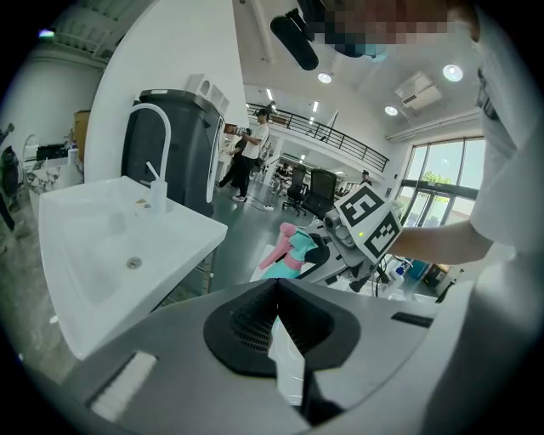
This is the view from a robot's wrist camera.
<question>Checking: how far is the spot at pixel x=292, y=251 from my camera right now?</question>
<answer>0.18 m.</answer>
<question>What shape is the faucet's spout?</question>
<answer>Curved, like an arch</answer>
<question>How far away does the spot at x=235, y=242 sit from the point where this was shot?</question>
<answer>1.25 m.</answer>
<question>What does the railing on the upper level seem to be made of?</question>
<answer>Dark metal</answer>
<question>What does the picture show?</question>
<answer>A fisheye view from a gripper shows a white sink on the left, a person's arm and a device with black-and-white markers on the right, and people and office chairs in a bright, open room behind.</answer>
<question>which of the spot at x=252, y=224 and the spot at x=249, y=200 does the camera see from farther away</question>
<answer>The spot at x=249, y=200.</answer>
<question>From this vantage point, how far off is the spot at x=323, y=157?</question>
<answer>5.37 m.</answer>
